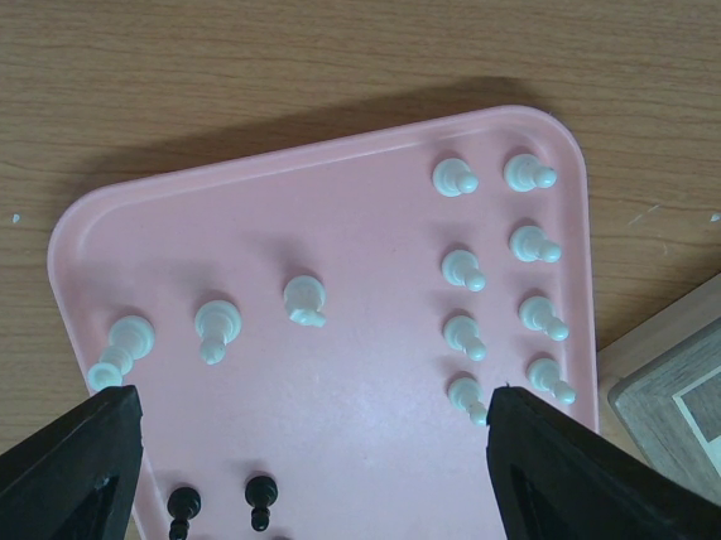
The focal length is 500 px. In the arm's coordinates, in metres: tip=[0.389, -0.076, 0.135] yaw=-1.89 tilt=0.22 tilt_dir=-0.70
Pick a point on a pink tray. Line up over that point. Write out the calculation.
Pink tray: pixel (337, 408)
Going straight down, the gripper lands at: (292, 257)
Gap right in the picture ~ 0.019 m
Gap up in the picture ~ -0.074 m
Picture right, in the arm's axes = (cos(yaw), sin(yaw)) = (cos(-1.89), sin(-1.89)) = (-0.314, -0.949)
Picture up, in the arm's axes = (-sin(yaw), cos(yaw)) = (0.949, -0.314)
Move = gap right * picture right + gap up * picture up = 0.019 * (-0.314, -0.949) + (-0.074) * (0.949, -0.314) = (-0.076, 0.005) m
Target = tip + move = (0.389, -0.076) + (-0.076, 0.005) = (0.313, -0.071) m
Distance to move = sqrt((-0.076)**2 + 0.005**2) = 0.076 m
Lined up before the move (within 0.02 m)? 0.076 >= 0.02, so no
